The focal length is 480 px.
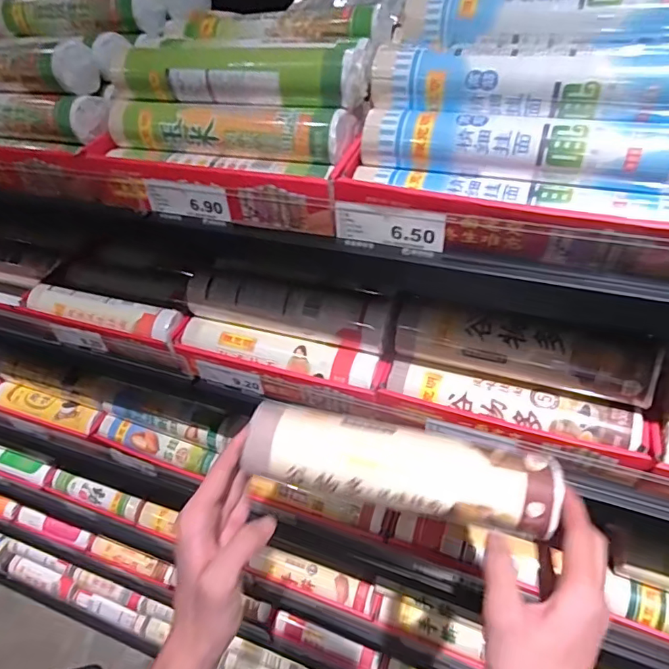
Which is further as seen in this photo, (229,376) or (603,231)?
(229,376)

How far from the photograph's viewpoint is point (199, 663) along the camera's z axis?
309 millimetres

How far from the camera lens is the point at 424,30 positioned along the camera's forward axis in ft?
1.400

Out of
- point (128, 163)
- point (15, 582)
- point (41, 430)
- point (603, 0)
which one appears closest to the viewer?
point (603, 0)

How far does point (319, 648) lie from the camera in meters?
1.050

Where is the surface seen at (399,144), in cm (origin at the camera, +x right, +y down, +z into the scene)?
(5.2, -15.3, 38.8)

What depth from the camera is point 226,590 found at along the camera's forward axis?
29.8cm

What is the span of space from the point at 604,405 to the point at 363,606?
0.612 m

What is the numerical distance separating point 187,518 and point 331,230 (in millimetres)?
251

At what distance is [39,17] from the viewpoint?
55.6 centimetres

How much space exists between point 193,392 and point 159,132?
1.052 feet

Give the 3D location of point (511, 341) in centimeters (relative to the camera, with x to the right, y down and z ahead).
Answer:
(17.4, 0.7, 47.1)

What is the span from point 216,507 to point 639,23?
1.599 ft

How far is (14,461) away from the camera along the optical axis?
1.149m

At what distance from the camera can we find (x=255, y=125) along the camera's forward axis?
418 millimetres

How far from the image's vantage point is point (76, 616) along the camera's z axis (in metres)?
1.501

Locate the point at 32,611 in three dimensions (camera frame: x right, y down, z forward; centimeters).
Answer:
(-96.9, 88.7, 154.2)

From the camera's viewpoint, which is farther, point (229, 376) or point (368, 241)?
point (229, 376)

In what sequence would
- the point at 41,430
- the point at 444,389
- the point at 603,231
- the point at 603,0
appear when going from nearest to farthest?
the point at 603,231 → the point at 603,0 → the point at 444,389 → the point at 41,430

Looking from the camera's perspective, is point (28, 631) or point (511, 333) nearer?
point (511, 333)

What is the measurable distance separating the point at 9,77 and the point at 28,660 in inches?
67.24

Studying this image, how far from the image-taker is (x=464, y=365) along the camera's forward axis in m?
0.493

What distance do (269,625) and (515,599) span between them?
963mm
